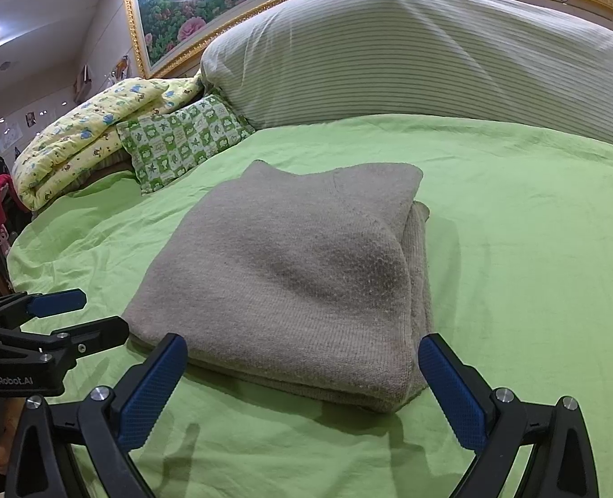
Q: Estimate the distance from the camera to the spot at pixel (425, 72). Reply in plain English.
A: By my estimate, the spot at pixel (425, 72) is 40.5 cm from the camera.
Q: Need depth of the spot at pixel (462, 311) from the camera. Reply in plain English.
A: The estimated depth of the spot at pixel (462, 311) from the camera is 16.4 cm.
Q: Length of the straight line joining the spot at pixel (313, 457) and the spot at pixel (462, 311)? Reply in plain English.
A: The straight-line distance between the spot at pixel (313, 457) and the spot at pixel (462, 311) is 13.2 cm.
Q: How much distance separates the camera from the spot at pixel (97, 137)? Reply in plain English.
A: Relative to the camera, the spot at pixel (97, 137) sits at a depth of 50.0 cm.
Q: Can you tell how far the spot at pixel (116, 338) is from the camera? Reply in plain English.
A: The z-distance from the camera to the spot at pixel (116, 338) is 10.6 cm.
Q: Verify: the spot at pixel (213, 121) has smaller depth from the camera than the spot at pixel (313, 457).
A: no
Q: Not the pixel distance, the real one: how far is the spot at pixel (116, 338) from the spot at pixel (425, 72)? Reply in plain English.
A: The real-world distance between the spot at pixel (116, 338) and the spot at pixel (425, 72) is approximately 57.2 cm.
